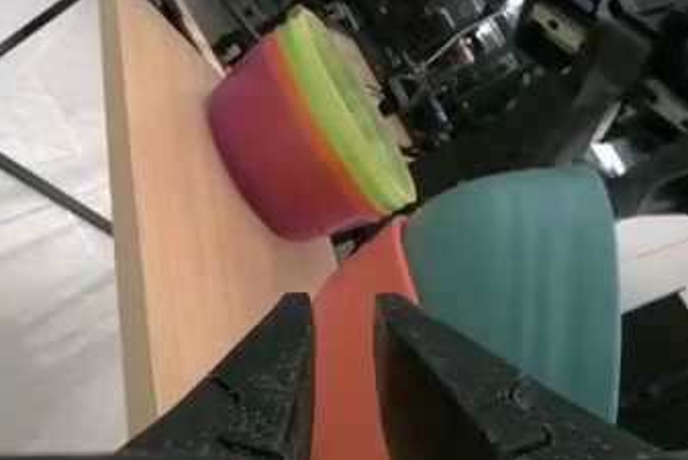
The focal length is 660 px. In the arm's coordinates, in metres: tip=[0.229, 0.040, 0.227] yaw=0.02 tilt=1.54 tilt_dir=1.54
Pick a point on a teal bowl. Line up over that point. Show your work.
Teal bowl: pixel (519, 262)
Where the gripper would land: below the image
Offset right in the image ≈ 0.061 m
Offset up in the image ≈ 0.084 m
Image right, in the arm's axes = (cos(yaw), sin(yaw)) = (cos(0.02), sin(0.02)) = (1.000, 0.020)
Image up, in the arm's axes = (-sin(yaw), cos(yaw)) = (-0.020, 1.000)
Move = offset right * image right + offset up * image up = 0.061 * (1.000, 0.020) + 0.084 * (-0.020, 1.000) = (0.059, 0.085) m
Goal = tip + move = (0.229, 0.040) + (0.059, 0.085) = (0.288, 0.125) m
Length of the move = sqrt(0.059^2 + 0.085^2) = 0.103 m
Already lined up (within 0.02 m)? 0.103 >= 0.02, so no
